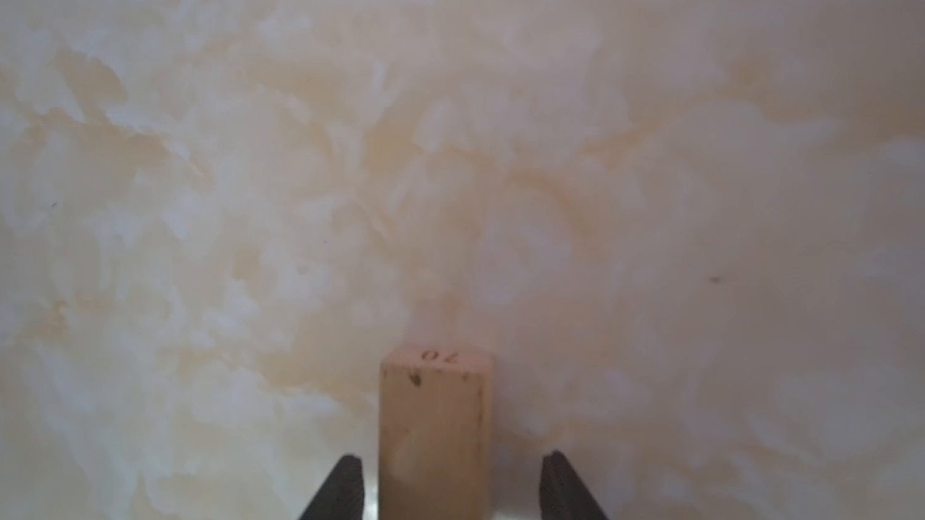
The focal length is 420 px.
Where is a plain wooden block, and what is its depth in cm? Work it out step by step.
Pixel: (435, 381)
Endpoints: (379, 478), (488, 480)
Apparent size = √((488 − 379)² + (480 − 478)²) = 109 px
Physical size ≈ 2.4 cm
Depth = focal length × physical size ÷ apparent size = 420 × 2.4 ÷ 109 = 9.2 cm
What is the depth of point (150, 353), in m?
0.127
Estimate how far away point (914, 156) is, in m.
0.084
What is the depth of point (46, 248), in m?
0.134
